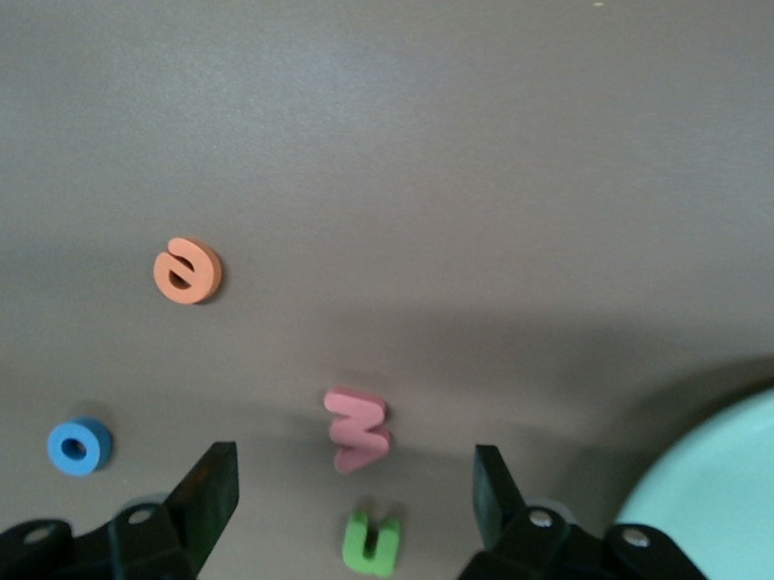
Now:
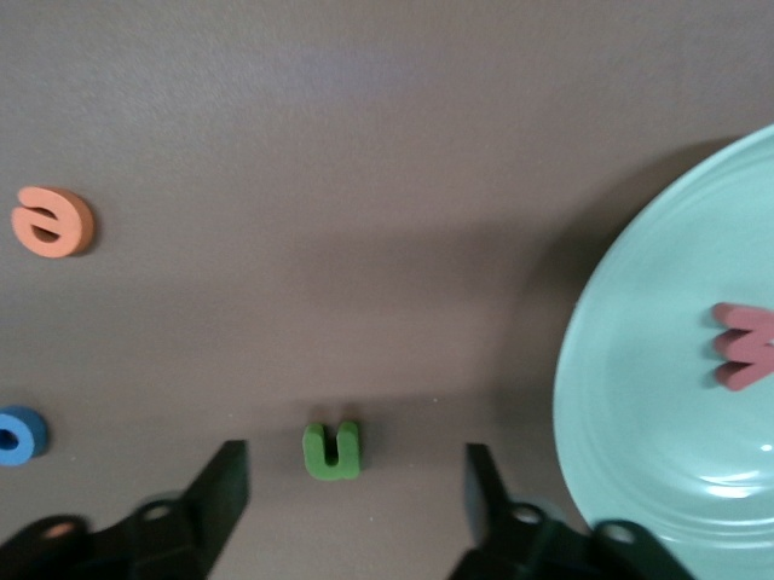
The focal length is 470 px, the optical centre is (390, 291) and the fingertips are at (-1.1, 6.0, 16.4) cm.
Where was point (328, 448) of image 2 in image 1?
[368, 540]
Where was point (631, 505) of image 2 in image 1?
out of view
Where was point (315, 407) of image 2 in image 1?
[364, 497]
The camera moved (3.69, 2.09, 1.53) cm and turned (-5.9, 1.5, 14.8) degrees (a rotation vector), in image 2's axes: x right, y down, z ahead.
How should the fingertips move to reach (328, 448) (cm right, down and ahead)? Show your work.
Match in image 1: (368, 540)
Lens distortion: small
Without the rotation = (368, 540) rotated by (5.9, -1.5, -14.8) degrees = (412, 481)
Disparity in x = 412 - 328 = 84 px
Pixels from centre = 412 - 390 = 22 px
Depth = (focal length · move right - pixels from centre · move ahead) / disparity = (470 · 3.69 - 22 · 1.53) / 84 = (1734.3 - 33.66) / 84 = 1700.64 / 84 = 20.2 cm
Right of the camera = (x - centre x) · depth / focal length = (328 - 390) · 20.2 / 470 = -2.7 cm
Down from the camera = (y - centre y) · depth / focal length = (448 - 291) · 20.2 / 470 = 6.7 cm
From the fingertips = (right, down, depth) - fingertips = (-2.7, 6.7, 20.2) - (-1.1, 6.0, 16.4) = (-1.6, 0.7, 3.8) cm
Would closing now pinch that exact spot? no
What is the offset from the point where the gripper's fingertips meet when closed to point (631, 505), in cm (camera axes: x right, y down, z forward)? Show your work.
Match in image 1: out of view, so can't triangulate
Depth ≈ 20.0 cm
Right of the camera ≈ 10.4 cm
Down from the camera ≈ 9.2 cm
From the fingertips = (right, down, depth) - fingertips = (10.4, 9.2, 20.0) - (-1.1, 6.0, 16.4) = (11.5, 3.2, 3.6) cm
Would closing now pinch that exact spot? no
